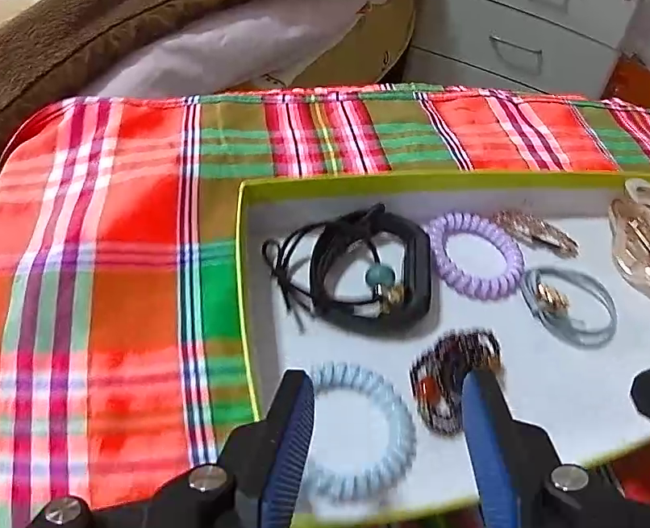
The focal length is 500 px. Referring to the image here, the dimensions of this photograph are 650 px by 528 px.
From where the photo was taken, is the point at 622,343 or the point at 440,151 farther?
the point at 440,151

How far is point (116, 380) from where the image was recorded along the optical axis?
0.187 m

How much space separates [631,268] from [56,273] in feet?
0.984

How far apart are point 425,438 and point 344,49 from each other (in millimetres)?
637

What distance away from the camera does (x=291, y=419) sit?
10.5 cm

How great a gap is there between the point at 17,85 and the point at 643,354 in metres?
0.477

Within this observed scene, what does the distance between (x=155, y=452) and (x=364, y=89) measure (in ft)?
0.903

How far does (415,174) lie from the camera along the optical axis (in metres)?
0.237

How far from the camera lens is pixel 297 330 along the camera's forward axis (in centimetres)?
21.0

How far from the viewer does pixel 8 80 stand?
12.91 inches

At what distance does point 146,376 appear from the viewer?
0.190 m

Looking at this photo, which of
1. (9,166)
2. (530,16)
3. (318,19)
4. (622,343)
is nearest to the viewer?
(622,343)

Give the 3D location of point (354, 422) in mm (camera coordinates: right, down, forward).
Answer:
(10, 61, 185)

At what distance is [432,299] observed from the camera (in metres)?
0.225

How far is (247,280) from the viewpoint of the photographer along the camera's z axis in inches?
7.85

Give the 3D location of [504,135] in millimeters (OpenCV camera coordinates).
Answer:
(120, -87, 313)

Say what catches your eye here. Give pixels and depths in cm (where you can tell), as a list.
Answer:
- grey nightstand (536, 0): 72.5 cm
- plaid cloth (85, 265): 21.5 cm
- grey tie (577, 305)
- beaded bracelet (459, 373)
- pale blue coil tie (364, 438)
- purple coil tie (472, 255)

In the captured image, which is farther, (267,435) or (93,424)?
(93,424)
